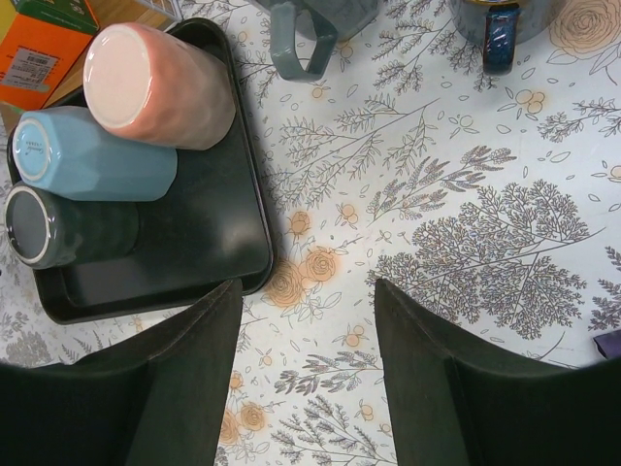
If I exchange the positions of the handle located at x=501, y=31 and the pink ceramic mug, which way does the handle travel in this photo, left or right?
Left.
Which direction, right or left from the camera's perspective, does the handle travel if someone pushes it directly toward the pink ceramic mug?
Left.
